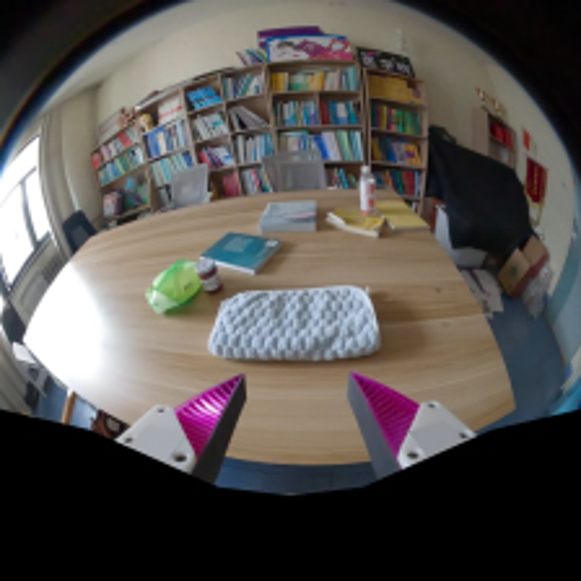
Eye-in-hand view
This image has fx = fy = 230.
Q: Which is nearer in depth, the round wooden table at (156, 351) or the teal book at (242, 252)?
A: The round wooden table.
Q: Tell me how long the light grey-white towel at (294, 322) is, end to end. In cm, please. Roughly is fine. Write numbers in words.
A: Thirty-four centimetres.
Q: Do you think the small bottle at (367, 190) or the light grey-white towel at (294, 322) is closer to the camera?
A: The light grey-white towel.
